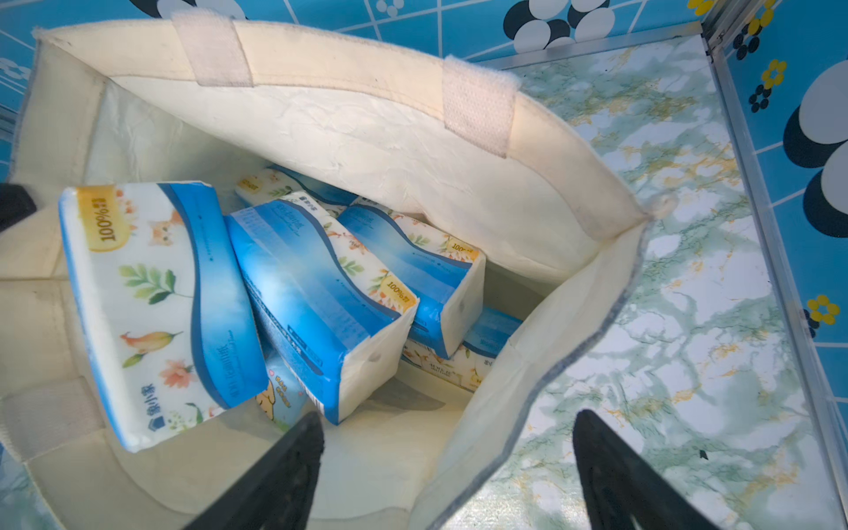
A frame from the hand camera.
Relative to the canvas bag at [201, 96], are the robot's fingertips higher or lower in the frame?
Lower

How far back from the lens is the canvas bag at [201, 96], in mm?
192mm

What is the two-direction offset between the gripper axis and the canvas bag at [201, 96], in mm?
Left 158mm, up 90mm

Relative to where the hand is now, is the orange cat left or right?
Left

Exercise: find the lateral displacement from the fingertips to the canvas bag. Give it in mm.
Left 158mm

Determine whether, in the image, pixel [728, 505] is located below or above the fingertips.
Below

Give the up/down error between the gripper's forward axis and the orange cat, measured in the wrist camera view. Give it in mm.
Up 25mm

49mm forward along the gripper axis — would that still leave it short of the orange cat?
Yes

